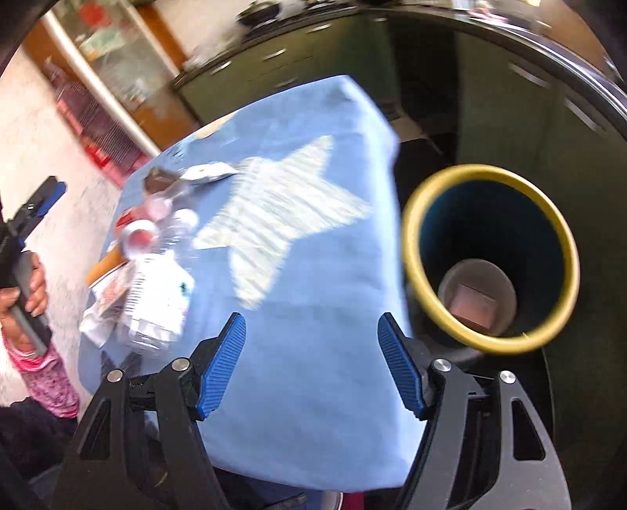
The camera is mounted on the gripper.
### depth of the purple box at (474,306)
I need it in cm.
approx. 30.5 centimetres

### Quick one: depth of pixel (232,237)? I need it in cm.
approx. 25.8 centimetres

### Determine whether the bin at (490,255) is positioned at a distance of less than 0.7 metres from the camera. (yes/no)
yes

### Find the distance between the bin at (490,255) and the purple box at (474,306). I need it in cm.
approx. 8.8 centimetres

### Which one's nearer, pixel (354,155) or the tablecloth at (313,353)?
the tablecloth at (313,353)

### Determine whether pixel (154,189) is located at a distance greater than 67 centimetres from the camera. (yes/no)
no

